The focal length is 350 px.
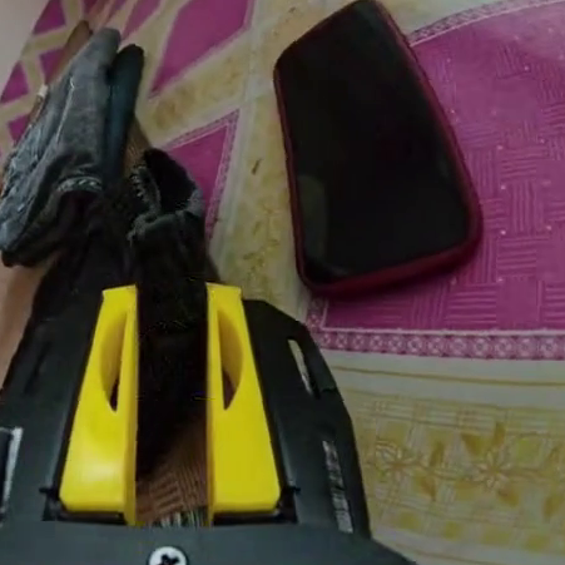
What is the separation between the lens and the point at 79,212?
0.36 m

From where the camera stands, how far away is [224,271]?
256 millimetres

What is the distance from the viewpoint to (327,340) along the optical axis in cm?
20.0

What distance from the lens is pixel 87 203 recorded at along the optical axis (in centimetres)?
34.7
